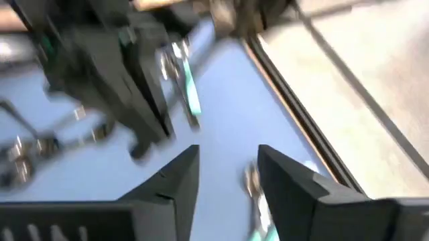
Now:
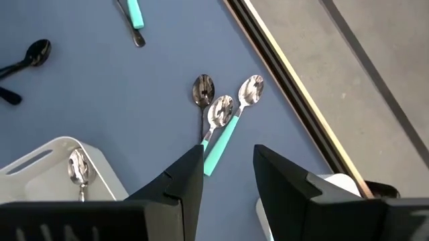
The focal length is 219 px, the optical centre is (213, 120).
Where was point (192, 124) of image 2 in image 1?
[242, 214]
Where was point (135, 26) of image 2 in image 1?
[191, 111]
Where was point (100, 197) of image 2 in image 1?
out of view
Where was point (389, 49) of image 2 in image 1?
[424, 127]
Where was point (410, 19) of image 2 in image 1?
out of view
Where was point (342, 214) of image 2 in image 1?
on the gripper
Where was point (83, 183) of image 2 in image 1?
out of view
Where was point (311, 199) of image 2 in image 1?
on the gripper
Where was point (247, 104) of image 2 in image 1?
hidden
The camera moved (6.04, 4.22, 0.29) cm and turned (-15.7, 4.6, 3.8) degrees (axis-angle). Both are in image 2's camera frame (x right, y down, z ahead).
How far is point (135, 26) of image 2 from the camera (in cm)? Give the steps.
Same point in image 1: (191, 111)
Lens distortion: small
Corrected for the turn = (191, 111) rotated by (15.7, -4.6, -3.8) degrees = (169, 50)
Disparity in x = 169 - 135 = 34 px
Pixels from centre = 169 - 213 = -44 px
Depth = (focal length * move right - pixels from centre * move ahead) / disparity = (219 * 6.04 - (-44) * 0.29) / 34 = (1322.76 - (-12.76)) / 34 = 1335.52 / 34 = 39.3 cm
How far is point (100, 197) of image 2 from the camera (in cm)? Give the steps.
Same point in image 1: out of view, so can't triangulate
Depth: about 33.4 cm
